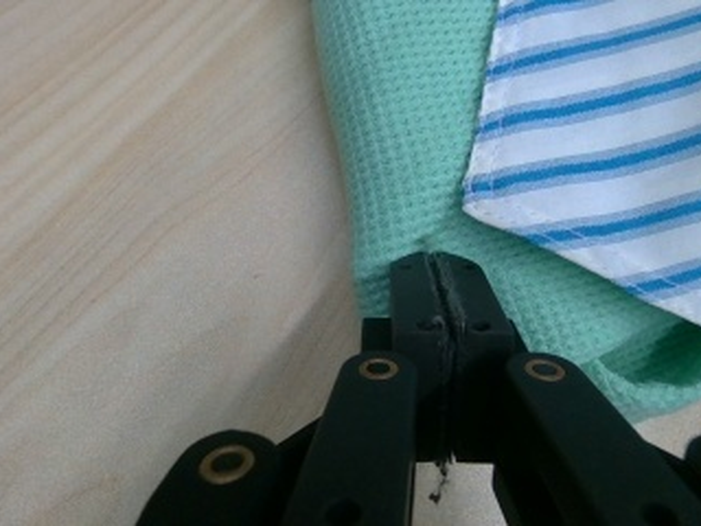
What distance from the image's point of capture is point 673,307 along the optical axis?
0.09 m

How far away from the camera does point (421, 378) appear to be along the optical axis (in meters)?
0.08

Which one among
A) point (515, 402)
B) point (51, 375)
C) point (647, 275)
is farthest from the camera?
point (51, 375)

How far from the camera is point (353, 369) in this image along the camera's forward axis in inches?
2.81

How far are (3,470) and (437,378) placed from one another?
9.6 centimetres

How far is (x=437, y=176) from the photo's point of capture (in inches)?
3.45

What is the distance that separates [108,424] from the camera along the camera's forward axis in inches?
4.33

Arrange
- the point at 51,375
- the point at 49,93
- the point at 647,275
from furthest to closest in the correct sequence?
1. the point at 49,93
2. the point at 51,375
3. the point at 647,275

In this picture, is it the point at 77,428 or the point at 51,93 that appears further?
the point at 51,93

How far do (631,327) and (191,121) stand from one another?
0.12m

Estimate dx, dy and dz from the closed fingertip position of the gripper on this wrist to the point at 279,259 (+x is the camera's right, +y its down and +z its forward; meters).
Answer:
(-0.037, -0.008, 0.009)

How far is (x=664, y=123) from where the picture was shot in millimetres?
96

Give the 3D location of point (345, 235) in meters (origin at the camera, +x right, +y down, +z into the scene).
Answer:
(-0.001, -0.007, 0.124)

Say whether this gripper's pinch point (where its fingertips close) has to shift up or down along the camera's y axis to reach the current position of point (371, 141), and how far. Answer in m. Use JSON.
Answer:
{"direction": "up", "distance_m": 0.034}

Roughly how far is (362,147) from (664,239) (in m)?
0.07

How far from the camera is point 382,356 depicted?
74 millimetres

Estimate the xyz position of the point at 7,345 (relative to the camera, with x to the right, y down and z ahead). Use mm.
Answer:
(-78, 19, 114)

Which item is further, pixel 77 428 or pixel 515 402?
pixel 77 428

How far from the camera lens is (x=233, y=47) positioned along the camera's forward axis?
0.14 metres

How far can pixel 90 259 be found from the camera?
120mm

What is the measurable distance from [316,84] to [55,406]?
0.337 feet

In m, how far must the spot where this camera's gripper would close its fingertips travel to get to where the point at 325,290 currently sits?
0.03

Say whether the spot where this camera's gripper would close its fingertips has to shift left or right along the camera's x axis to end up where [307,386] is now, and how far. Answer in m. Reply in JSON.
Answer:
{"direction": "left", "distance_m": 0.029}

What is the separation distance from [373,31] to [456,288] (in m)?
0.07

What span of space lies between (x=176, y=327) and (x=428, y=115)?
76 millimetres

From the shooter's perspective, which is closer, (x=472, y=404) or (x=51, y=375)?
(x=472, y=404)

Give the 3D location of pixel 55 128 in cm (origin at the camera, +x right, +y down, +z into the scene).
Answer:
(-7.6, -3.5, 13.0)
